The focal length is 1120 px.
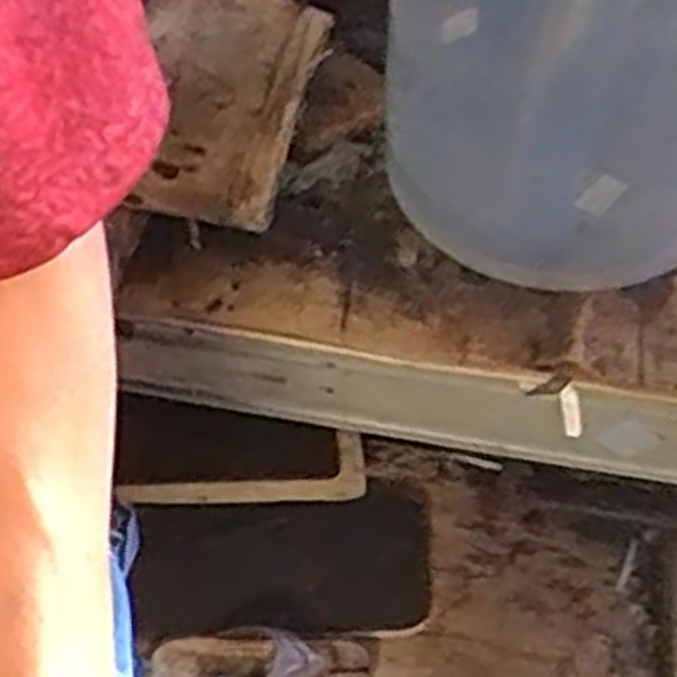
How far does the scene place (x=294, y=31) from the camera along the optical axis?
21.27 inches

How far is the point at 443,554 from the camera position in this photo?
4.428 ft

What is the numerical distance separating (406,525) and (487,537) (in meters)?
0.099

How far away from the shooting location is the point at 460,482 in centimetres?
139.4

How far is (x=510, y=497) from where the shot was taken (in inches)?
54.29

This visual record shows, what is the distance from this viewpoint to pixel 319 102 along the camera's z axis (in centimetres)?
57.8

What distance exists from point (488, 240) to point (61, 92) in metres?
0.302

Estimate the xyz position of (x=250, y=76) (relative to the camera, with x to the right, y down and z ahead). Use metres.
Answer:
(-0.042, -0.123, 0.536)

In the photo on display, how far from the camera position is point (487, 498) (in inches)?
54.54

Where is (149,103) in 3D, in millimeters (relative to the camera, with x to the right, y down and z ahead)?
(-53, -65, 313)

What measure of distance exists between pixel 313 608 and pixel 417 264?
84.2cm

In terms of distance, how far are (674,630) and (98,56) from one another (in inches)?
44.70

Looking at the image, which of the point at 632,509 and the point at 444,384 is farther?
the point at 632,509

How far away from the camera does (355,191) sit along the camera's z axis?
55.5 centimetres

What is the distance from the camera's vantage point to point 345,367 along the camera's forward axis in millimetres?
534

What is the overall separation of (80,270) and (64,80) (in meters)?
0.064

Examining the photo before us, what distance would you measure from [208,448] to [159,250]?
0.879 metres

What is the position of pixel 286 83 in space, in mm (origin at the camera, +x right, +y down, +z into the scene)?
(-25, -117, 526)

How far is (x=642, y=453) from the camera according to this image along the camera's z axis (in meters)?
0.549
